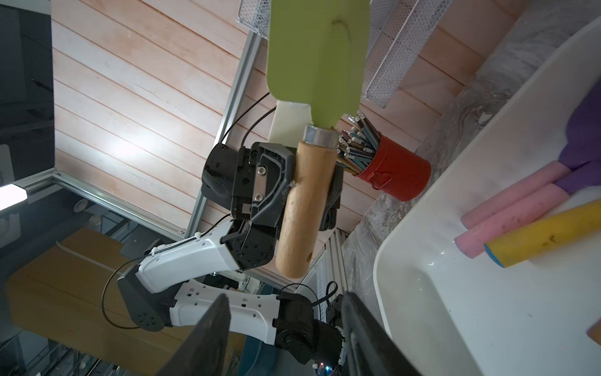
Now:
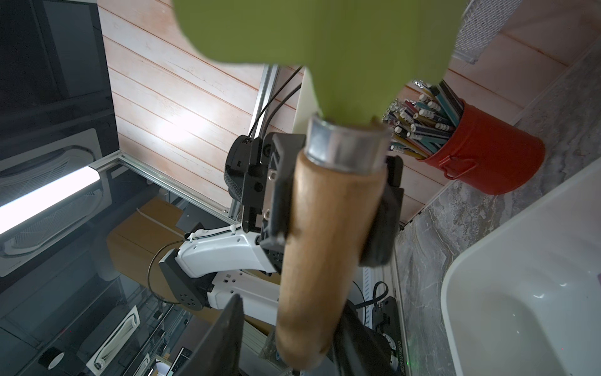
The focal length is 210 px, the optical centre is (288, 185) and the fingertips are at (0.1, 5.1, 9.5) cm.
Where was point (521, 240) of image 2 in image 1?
[418, 222]
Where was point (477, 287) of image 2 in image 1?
[396, 263]
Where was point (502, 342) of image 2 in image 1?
[411, 300]
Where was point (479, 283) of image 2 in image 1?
[397, 260]
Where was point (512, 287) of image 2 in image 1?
[416, 260]
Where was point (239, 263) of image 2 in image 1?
[204, 267]
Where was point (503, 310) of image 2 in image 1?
[411, 279]
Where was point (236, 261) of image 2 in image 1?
[201, 265]
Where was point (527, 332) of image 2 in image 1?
[425, 292]
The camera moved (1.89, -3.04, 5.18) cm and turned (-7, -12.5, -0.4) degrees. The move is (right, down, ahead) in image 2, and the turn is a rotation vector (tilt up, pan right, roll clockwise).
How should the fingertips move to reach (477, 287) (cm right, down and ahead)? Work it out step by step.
Match in image 1: (396, 263)
Lens distortion: small
Corrected for the turn = (396, 263) rotated by (7, 12.5, 0.4) degrees = (456, 245)
Parallax in y = 245 - 287 = -42 px
Pixels from centre = 245 - 185 = 60 px
Depth = (focal length · move down - pixels from centre · move ahead) / parallax = (210 · (-3.04) - 60 · 5.18) / (-42) = (-638.4 - 310.8) / (-42) = -949.2 / (-42) = 22.6 cm
Right of the camera ≈ 20.4 cm
Down from the camera ≈ 10.3 cm
From the fingertips = (right, down, depth) - fingertips = (20.4, 10.3, 22.6) - (0.1, 5.1, 9.5) = (20.3, 5.2, 13.1) cm
Is that point where the fingertips would close? no
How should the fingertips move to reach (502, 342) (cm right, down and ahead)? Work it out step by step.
Match in image 1: (411, 300)
Lens distortion: small
Corrected for the turn = (411, 300) rotated by (7, 12.5, 0.4) degrees = (471, 286)
Parallax in y = 286 - 342 = -56 px
Pixels from centre = 286 - 185 = 101 px
Depth = (focal length · move down - pixels from centre · move ahead) / parallax = (210 · (-3.04) - 101 · 5.18) / (-56) = (-638.4 - 523.18) / (-56) = -1161.58 / (-56) = 20.7 cm
Right of the camera ≈ 21.1 cm
Down from the camera ≈ 14.4 cm
From the fingertips = (right, down, depth) - fingertips = (21.1, 14.4, 20.7) - (0.1, 5.1, 9.5) = (21.0, 9.3, 11.2) cm
Is that point where the fingertips would close? no
